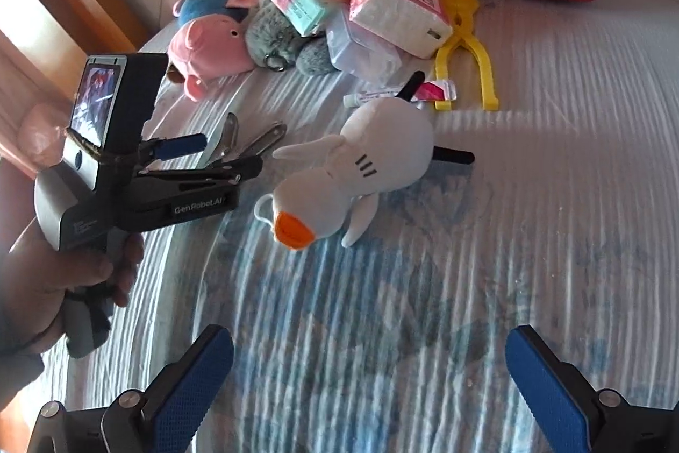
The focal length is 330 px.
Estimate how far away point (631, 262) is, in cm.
18.1
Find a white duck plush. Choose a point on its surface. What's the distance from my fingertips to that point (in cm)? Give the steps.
Where the fingertips would meet: at (375, 321), depth ≈ 12.9 cm
White duck plush: at (383, 148), depth ≈ 19.9 cm
Ahead = object depth - fingertip depth = 19.9 - 12.9 = 7.0 cm
Right of the fingertips ≈ 0.6 cm
Down from the fingertips ≈ -8.6 cm
Straight-line distance = √(ahead² + right² + down²) = √(7.0² + 0.6² + (-8.6)²) = 11.1 cm
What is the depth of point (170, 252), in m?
0.263
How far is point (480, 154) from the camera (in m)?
0.239
